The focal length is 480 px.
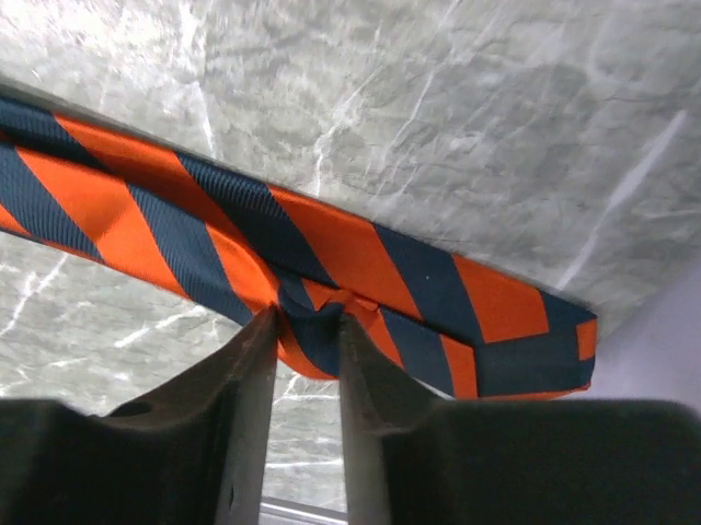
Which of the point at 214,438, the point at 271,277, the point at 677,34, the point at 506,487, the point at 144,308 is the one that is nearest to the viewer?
the point at 506,487

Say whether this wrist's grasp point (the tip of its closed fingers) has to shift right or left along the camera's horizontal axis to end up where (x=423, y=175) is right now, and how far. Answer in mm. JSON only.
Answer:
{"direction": "right", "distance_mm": 36}

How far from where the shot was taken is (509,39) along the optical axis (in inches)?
4.65

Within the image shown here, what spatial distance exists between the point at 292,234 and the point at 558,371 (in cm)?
11.8

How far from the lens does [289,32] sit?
11.9 cm

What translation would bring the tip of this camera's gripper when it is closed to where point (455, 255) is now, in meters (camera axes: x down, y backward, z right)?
(-0.020, -0.015, 0.050)

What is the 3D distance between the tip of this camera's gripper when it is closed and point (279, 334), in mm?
16

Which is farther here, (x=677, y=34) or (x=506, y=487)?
(x=677, y=34)

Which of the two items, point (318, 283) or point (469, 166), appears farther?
point (318, 283)

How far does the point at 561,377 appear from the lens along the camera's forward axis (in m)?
0.19

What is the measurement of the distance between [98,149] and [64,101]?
16mm

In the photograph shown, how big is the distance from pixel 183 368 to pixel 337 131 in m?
0.15

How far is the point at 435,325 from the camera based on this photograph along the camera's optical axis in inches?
7.03

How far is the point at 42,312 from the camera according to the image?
203 mm

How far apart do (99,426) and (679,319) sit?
0.651 feet

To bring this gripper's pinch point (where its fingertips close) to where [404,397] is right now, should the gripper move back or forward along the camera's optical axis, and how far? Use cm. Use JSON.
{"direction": "back", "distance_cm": 6.8}

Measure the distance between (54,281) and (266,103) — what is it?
12.6 cm

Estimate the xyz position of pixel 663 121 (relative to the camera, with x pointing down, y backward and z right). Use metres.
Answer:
(-0.037, -0.130, 0.083)

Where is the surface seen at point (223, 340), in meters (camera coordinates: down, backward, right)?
(0.035, -0.208, -0.056)

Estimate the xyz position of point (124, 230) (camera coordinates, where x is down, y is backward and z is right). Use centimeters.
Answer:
(-1.1, -15.4, -7.5)

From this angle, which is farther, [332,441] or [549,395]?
[332,441]

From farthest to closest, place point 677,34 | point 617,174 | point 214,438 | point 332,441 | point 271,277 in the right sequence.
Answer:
point 332,441 > point 271,277 > point 617,174 > point 677,34 > point 214,438

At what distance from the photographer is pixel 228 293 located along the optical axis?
0.553 ft

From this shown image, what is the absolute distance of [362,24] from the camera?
118 millimetres

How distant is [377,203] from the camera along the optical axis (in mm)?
154

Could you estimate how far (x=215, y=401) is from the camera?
76mm

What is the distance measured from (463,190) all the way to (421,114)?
2.9 cm
